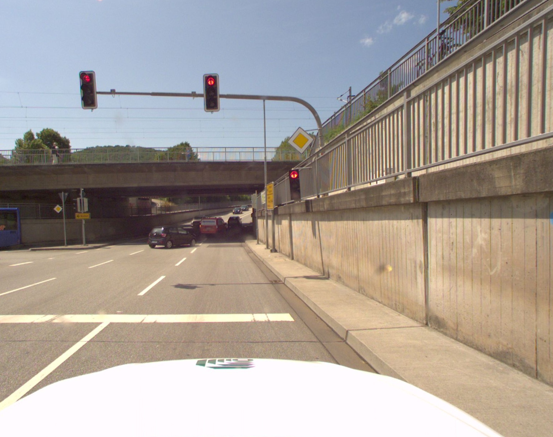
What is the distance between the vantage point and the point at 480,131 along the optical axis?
161 inches

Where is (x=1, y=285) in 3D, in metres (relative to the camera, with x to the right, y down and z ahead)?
(-7.22, 1.74, 8.12)

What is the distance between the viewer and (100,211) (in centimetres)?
3904

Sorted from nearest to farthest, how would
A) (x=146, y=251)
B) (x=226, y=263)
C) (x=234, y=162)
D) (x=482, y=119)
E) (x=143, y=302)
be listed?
1. (x=482, y=119)
2. (x=143, y=302)
3. (x=226, y=263)
4. (x=146, y=251)
5. (x=234, y=162)

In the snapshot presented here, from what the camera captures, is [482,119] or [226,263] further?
[226,263]

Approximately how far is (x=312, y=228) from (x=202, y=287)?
3.85 m

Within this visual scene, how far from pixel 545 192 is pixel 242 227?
47990mm

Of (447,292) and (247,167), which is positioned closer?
(447,292)

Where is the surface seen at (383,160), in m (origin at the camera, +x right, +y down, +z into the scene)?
(1.69, -0.94, 6.19)

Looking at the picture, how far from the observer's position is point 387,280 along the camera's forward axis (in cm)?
604

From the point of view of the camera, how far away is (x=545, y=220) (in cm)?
325

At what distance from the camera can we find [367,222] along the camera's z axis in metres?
6.69

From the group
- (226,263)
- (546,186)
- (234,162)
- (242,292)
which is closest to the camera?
(546,186)

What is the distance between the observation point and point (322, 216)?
31.4 ft

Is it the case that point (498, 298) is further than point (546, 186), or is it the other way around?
point (498, 298)

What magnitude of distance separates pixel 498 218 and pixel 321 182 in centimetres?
701

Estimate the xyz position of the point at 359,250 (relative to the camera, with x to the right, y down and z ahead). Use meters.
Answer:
(1.52, 0.62, 7.11)

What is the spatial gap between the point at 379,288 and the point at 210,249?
15914 mm

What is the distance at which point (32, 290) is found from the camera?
7633 millimetres

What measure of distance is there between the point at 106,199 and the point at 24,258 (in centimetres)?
2880

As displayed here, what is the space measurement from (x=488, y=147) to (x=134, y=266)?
1178 cm

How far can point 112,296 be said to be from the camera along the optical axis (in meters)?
7.11

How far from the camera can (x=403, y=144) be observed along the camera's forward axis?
552cm
